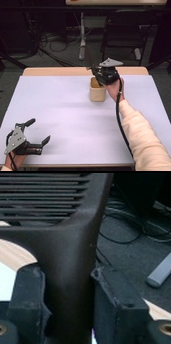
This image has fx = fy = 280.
i need the depth for the dark brown comb near (55, 193)
Use inches. Just the number.
3.5
Between the surface at (108, 340) and the surface at (108, 244), which is further from where the shot was taken?
surface at (108, 244)
How far off is the surface at (108, 177) from whoever took this picture? Use inches. Just the number.
3.7
